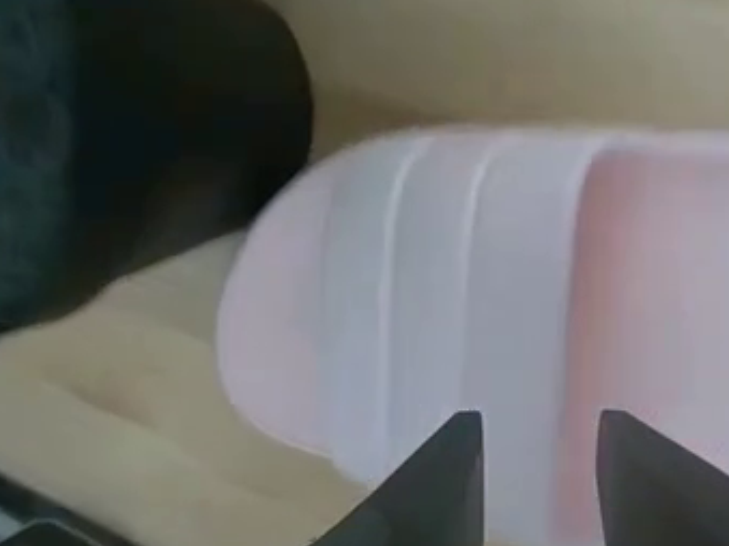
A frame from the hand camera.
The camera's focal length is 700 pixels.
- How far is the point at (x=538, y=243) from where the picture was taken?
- 137 mm.
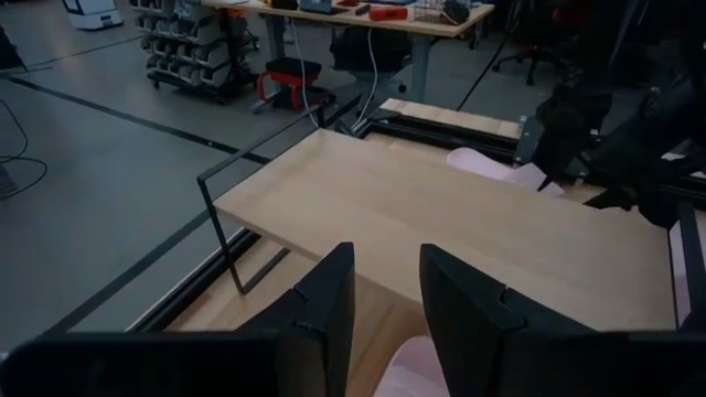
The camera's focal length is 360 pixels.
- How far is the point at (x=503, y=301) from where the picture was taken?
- 69 mm.
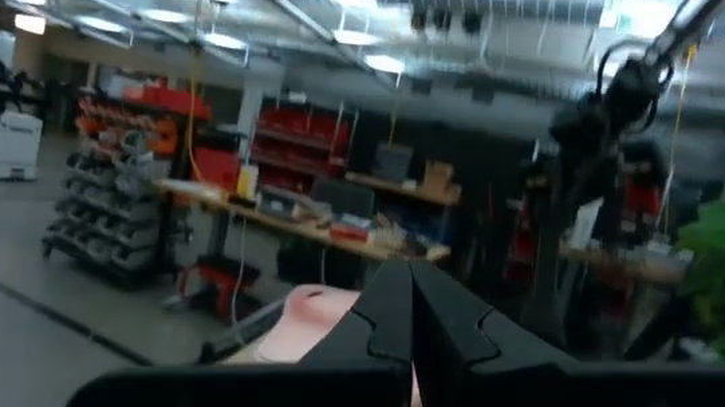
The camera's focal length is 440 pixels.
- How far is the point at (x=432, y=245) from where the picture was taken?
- 2555 mm.
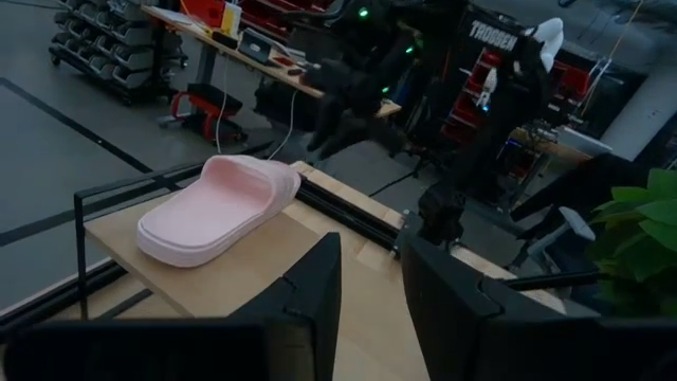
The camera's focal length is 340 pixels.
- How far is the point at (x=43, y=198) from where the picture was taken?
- 1720 mm.
